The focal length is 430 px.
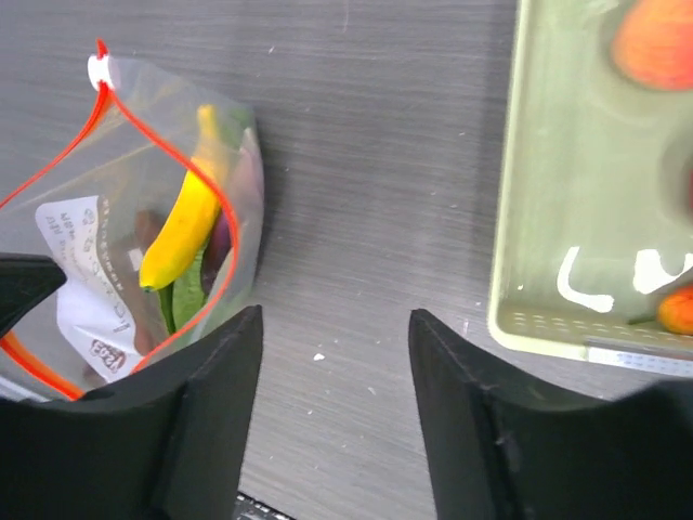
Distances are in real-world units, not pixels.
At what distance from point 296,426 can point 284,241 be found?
0.663 feet

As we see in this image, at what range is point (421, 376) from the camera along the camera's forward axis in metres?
0.126

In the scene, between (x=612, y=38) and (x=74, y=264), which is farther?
(x=612, y=38)

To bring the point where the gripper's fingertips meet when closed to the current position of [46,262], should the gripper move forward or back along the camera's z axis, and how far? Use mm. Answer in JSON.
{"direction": "forward", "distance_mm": 94}

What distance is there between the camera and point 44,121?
21.99 inches

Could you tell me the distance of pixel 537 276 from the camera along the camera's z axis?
365mm

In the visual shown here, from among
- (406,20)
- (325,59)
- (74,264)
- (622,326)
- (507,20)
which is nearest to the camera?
(74,264)

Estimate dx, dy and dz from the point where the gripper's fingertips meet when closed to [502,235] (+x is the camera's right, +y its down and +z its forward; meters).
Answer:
(0.115, -0.038, 0.146)

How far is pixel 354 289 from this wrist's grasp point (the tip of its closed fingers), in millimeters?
278

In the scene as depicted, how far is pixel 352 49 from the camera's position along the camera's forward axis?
0.406 m

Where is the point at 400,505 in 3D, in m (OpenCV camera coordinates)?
(0.060, 0.244, 0.428)

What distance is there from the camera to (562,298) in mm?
359

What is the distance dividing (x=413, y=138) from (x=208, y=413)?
0.352m

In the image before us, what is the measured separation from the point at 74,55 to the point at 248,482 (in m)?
0.567

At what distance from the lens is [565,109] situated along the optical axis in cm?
34.6

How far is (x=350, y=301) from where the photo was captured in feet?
1.408

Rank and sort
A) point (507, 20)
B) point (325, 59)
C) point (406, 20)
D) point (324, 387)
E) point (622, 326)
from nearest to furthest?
point (622, 326)
point (507, 20)
point (406, 20)
point (325, 59)
point (324, 387)

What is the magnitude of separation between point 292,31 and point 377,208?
0.199 meters

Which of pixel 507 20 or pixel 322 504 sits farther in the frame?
pixel 322 504

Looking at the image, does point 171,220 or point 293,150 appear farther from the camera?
point 293,150

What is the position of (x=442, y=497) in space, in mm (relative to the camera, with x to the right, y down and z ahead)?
(25, 56, 102)

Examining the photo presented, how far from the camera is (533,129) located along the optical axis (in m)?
0.356

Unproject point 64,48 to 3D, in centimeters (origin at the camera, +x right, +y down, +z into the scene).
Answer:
(-35.2, -27.6, 53.5)

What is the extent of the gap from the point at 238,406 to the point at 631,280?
1.136 ft

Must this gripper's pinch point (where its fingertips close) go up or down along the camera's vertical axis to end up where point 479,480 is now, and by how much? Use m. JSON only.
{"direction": "down", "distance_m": 0.021}

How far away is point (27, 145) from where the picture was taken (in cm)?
57.4

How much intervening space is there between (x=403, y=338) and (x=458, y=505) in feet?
1.073
